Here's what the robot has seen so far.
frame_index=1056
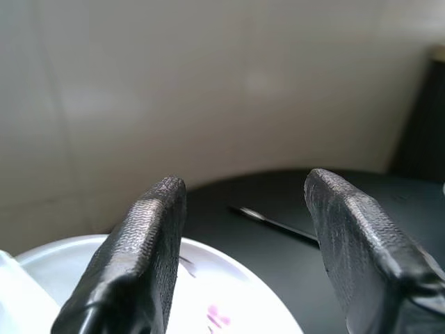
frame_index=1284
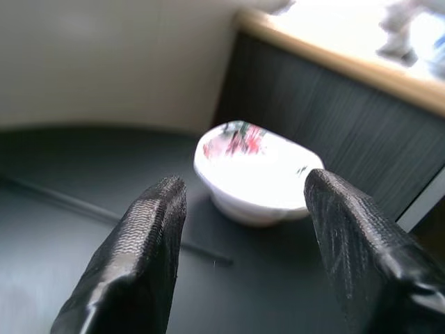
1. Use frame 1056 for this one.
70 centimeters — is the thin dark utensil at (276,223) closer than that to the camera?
yes
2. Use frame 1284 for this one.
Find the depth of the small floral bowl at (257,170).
34.2 centimeters or so.
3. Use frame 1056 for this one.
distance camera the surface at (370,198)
It's roughly 7.3 centimeters from the lens.
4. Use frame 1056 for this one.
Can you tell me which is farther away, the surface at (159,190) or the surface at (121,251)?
The surface at (159,190), by depth.
